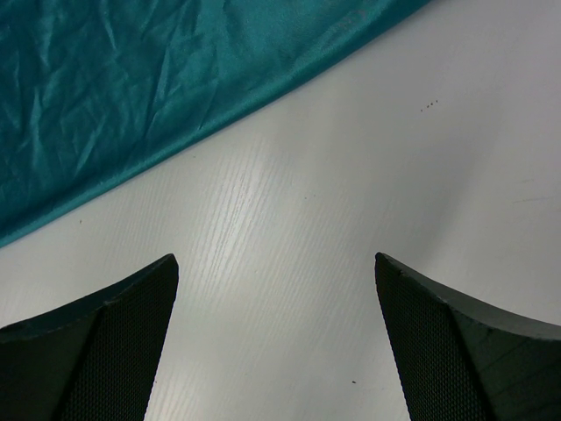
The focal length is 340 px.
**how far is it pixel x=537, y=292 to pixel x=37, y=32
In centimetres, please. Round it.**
I get 51 centimetres.

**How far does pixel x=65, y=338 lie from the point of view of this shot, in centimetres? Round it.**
Somewhere near 7 centimetres.

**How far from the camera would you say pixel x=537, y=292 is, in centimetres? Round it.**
Close to 24 centimetres.

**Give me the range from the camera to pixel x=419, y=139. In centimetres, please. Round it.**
Its depth is about 26 centimetres.

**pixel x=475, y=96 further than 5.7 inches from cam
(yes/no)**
Yes

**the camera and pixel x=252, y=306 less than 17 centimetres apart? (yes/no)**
No

